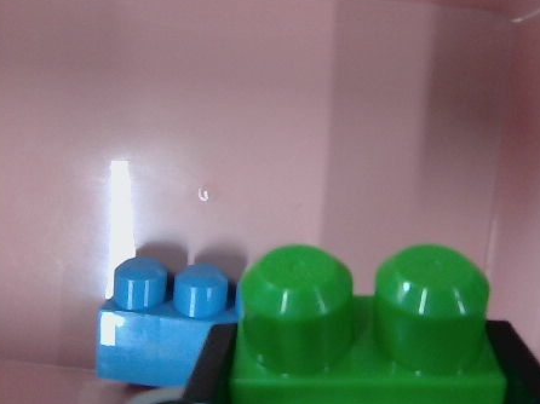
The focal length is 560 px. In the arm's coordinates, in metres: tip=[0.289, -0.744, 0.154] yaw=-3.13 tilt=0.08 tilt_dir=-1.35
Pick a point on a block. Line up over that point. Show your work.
Block: pixel (151, 330)
Going straight down, the gripper lands at: (358, 348)
Error right in the image ≈ -0.097 m
Error up in the image ≈ -0.036 m, ignoring height (the point only appears above the landing spot because of the viewpoint)
Image right, in the arm's axes = (cos(yaw), sin(yaw)) = (cos(-3.13), sin(-3.13)) = (-1.000, -0.012)
Image up, in the arm's axes = (-sin(yaw), cos(yaw)) = (0.012, -1.000)
Move = error right × image right + error up × image up = -0.097 × (-1.000, -0.012) + (-0.036) × (0.012, -1.000) = (0.097, 0.037) m
Goal = tip + move = (0.289, -0.744) + (0.097, 0.037) = (0.386, -0.707) m
Distance to move = √(0.097² + 0.037²) = 0.104 m
Lined up before the move (within 0.02 m)? 0.104 ≥ 0.02, so no
